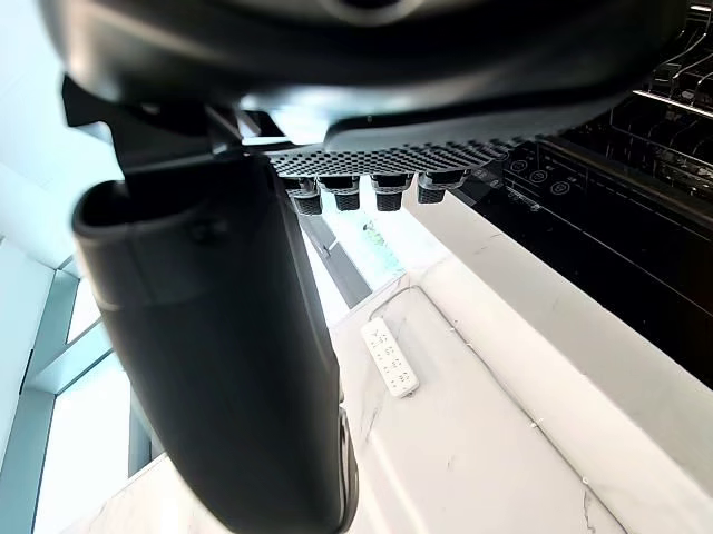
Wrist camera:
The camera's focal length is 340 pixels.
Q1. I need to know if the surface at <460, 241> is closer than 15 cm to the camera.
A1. No.

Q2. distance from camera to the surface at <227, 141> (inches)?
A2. ~2.1 in.

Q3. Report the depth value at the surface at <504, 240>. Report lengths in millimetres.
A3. ~246 mm.

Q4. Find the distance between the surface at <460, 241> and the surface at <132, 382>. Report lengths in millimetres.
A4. ~245 mm.

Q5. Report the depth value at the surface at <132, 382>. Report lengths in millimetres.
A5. ~54 mm.

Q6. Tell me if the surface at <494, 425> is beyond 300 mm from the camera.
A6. Yes.

